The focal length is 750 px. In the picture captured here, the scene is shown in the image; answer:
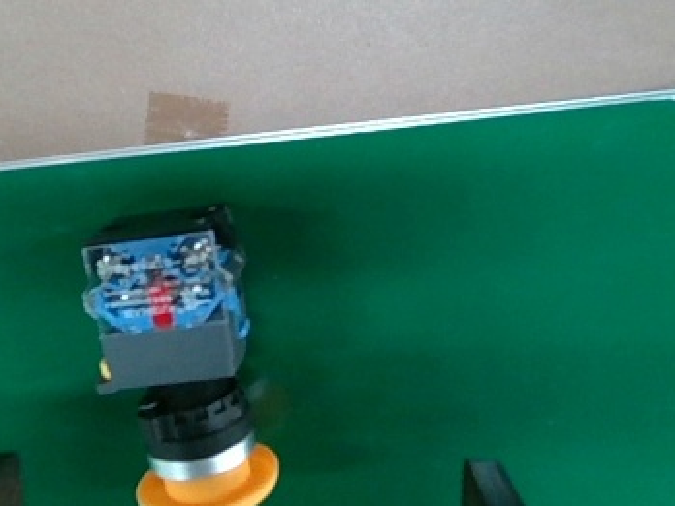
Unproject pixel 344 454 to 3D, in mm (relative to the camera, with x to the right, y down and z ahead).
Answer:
(2, 58, 220)

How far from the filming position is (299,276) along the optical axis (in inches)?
8.17

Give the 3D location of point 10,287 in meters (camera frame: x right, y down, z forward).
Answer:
(-0.093, 0.010, 0.209)

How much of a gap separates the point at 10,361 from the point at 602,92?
21.3 centimetres

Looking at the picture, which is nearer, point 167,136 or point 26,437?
point 26,437

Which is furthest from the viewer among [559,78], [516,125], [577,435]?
[559,78]

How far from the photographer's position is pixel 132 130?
26.8 centimetres

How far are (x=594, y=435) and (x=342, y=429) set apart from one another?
71mm

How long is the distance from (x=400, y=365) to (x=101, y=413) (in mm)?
87

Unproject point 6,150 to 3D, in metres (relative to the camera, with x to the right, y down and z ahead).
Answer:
(-0.123, -0.038, 0.270)

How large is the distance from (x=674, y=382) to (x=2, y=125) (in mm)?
237

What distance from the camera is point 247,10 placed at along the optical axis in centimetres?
25.8

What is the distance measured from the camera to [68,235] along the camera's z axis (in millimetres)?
205

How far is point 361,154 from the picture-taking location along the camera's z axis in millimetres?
199

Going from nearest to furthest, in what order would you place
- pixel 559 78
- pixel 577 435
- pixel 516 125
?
pixel 516 125, pixel 577 435, pixel 559 78

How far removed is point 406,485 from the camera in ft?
0.73

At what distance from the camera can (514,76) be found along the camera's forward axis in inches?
10.36

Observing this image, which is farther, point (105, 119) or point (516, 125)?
point (105, 119)

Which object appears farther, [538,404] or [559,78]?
[559,78]

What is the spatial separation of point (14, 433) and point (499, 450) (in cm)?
14.1

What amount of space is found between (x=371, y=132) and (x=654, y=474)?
0.13m

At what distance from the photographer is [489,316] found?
0.689 feet

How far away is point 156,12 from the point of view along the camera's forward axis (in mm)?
258
